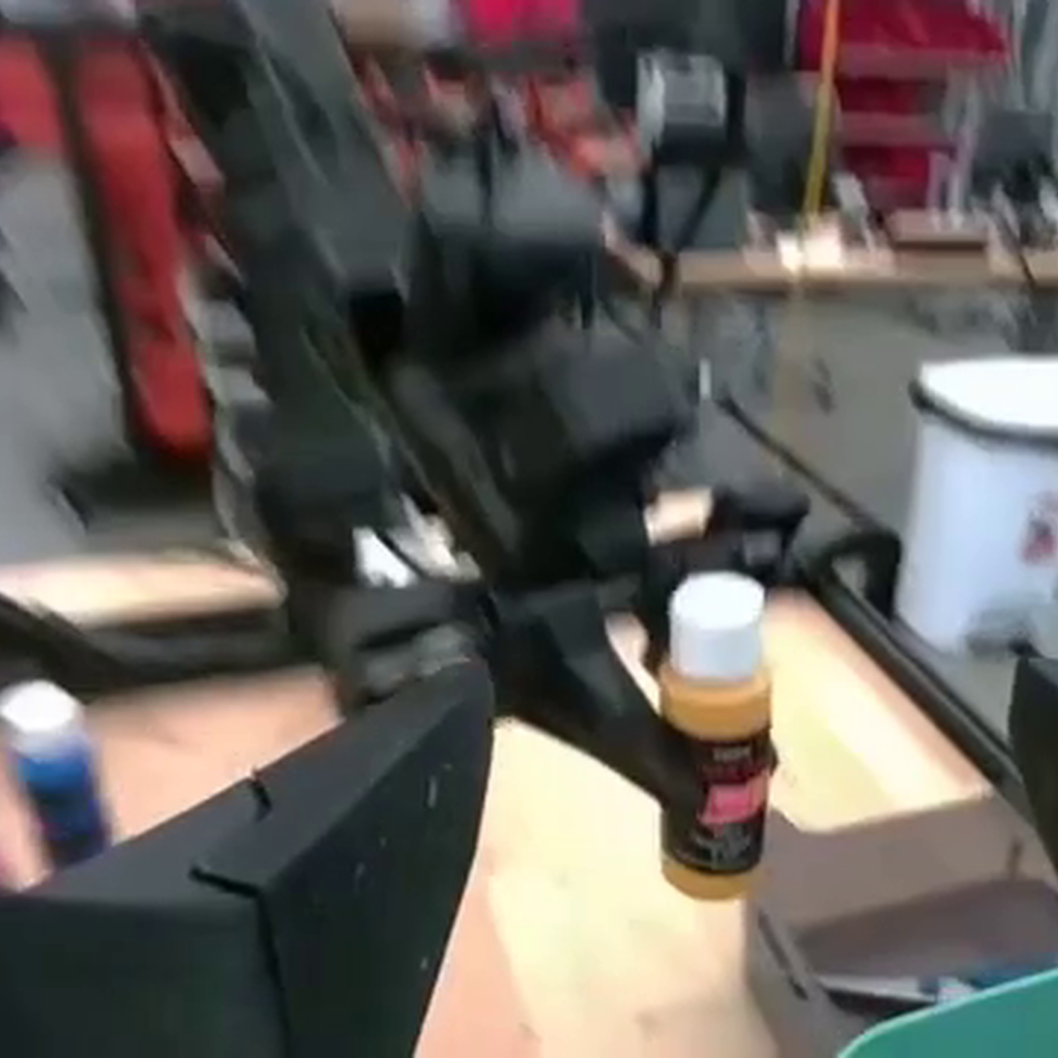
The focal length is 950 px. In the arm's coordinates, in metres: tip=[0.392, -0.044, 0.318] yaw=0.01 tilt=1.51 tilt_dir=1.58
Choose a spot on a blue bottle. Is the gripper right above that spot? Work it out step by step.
Blue bottle: at (42, 718)
Spot straight below the gripper: below the image
Gap right in the image ≈ -0.287 m
Gap up in the image ≈ 0.267 m
Image right, in the arm's axes = (cos(yaw), sin(yaw)) = (cos(0.01), sin(0.01)) = (1.000, 0.010)
Image up, in the arm's axes = (-sin(yaw), cos(yaw)) = (-0.010, 1.000)
Move = gap right × image right + gap up × image up = -0.287 × (1.000, 0.010) + 0.267 × (-0.010, 1.000) = (-0.290, 0.264) m
New position = tip + move = (0.392, -0.044) + (-0.290, 0.264) = (0.102, 0.220) m
Distance to move = √((-0.290)² + 0.264²) = 0.392 m
Lined up (within 0.02 m)? 0.392 ≥ 0.02, so no
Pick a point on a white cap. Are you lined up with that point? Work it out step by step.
White cap: at (721, 598)
Spot straight below the gripper: below the image
Gap right in the image ≈ 0.009 m
Gap up in the image ≈ 0.147 m
Image right, in the arm's axes = (cos(yaw), sin(yaw)) = (cos(0.01), sin(0.01)) = (1.000, 0.010)
Image up, in the arm's axes = (-sin(yaw), cos(yaw)) = (-0.010, 1.000)
Move = gap right × image right + gap up × image up = 0.009 × (1.000, 0.010) + 0.147 × (-0.010, 1.000) = (0.008, 0.147) m
New position = tip + move = (0.392, -0.044) + (0.008, 0.147) = (0.400, 0.103) m
Distance to move = √(0.008² + 0.147²) = 0.147 m
Lined up (within 0.02 m)? 0.147 ≥ 0.02, so no
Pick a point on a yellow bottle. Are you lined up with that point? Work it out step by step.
Yellow bottle: at (715, 677)
Spot straight below the gripper: below the image
Gap right in the image ≈ 0.008 m
Gap up in the image ≈ 0.138 m
Image right, in the arm's axes = (cos(yaw), sin(yaw)) = (cos(0.01), sin(0.01)) = (1.000, 0.010)
Image up, in the arm's axes = (-sin(yaw), cos(yaw)) = (-0.010, 1.000)
Move = gap right × image right + gap up × image up = 0.008 × (1.000, 0.010) + 0.138 × (-0.010, 1.000) = (0.007, 0.138) m
New position = tip + move = (0.392, -0.044) + (0.007, 0.138) = (0.399, 0.094) m
Distance to move = √(0.007² + 0.138²) = 0.138 m
Lined up (within 0.02 m)? 0.138 ≥ 0.02, so no
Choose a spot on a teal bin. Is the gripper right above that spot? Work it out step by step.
Teal bin: at (1047, 1015)
Spot straight below the gripper: below the image
Gap right in the image ≈ 0.122 m
Gap up in the image ≈ 0.126 m
Image right, in the arm's axes = (cos(yaw), sin(yaw)) = (cos(0.01), sin(0.01)) = (1.000, 0.010)
Image up, in the arm's axes = (-sin(yaw), cos(yaw)) = (-0.010, 1.000)
Move = gap right × image right + gap up × image up = 0.122 × (1.000, 0.010) + 0.126 × (-0.010, 1.000) = (0.121, 0.127) m
New position = tip + move = (0.392, -0.044) + (0.121, 0.127) = (0.513, 0.083) m
Distance to move = √(0.121² + 0.127²) = 0.175 m
Lined up (within 0.02 m)? 0.175 ≥ 0.02, so no
